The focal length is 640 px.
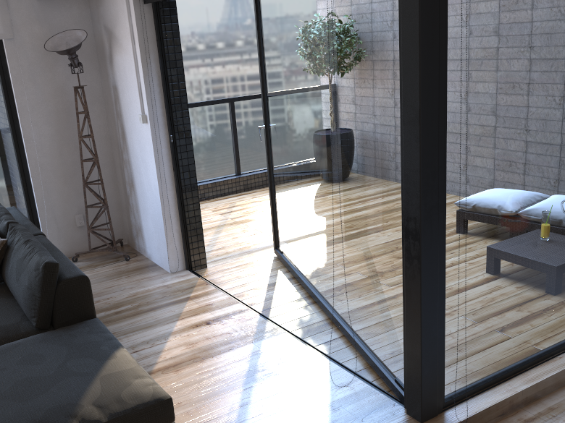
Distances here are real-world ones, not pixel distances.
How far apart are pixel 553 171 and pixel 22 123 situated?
12.8ft

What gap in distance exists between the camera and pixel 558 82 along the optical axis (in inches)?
114

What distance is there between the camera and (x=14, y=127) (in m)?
5.09

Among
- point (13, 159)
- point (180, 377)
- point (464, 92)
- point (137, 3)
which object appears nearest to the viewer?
point (464, 92)

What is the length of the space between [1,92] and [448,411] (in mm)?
4060

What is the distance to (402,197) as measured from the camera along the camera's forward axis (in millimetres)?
2651

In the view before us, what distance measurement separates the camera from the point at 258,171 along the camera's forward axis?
757 cm

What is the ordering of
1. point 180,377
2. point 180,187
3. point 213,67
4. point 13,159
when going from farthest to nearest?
point 213,67 → point 13,159 → point 180,187 → point 180,377

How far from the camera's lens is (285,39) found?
4110 millimetres

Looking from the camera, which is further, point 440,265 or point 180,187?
point 180,187

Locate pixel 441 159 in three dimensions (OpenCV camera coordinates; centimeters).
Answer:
(63, -20, 255)

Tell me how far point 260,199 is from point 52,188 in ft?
7.87

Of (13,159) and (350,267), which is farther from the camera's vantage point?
(13,159)

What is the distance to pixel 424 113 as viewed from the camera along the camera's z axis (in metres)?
2.45

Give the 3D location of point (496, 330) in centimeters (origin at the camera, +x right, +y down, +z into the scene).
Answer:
(101, 56, 302)

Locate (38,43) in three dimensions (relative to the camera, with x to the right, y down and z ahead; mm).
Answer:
(-1887, -1294, 5010)

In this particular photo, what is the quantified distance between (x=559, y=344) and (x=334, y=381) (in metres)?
1.20

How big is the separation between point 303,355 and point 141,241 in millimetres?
2312

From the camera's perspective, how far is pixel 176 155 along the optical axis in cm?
472

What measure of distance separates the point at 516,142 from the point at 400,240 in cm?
66

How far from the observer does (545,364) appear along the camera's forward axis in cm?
320

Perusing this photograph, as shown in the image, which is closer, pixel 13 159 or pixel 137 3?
pixel 137 3

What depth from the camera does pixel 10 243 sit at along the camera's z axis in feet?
12.4
